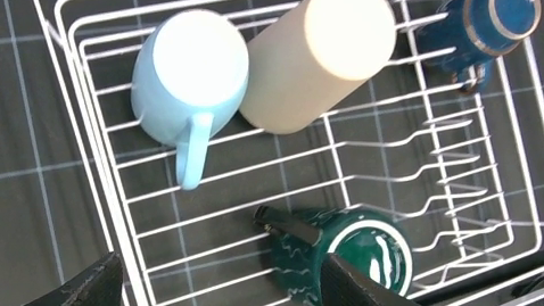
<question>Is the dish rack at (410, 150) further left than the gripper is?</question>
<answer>No</answer>
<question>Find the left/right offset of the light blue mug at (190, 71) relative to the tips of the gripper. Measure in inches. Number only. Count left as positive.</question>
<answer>0.8</answer>
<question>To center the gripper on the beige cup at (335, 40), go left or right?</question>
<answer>right</answer>
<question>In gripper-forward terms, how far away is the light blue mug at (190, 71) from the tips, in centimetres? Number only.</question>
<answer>15.2</answer>
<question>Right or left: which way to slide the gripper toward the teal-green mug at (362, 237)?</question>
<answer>right</answer>
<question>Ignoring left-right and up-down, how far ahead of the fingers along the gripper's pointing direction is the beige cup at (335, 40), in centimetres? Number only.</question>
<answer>16.0</answer>
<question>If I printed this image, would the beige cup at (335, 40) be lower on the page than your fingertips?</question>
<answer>No</answer>
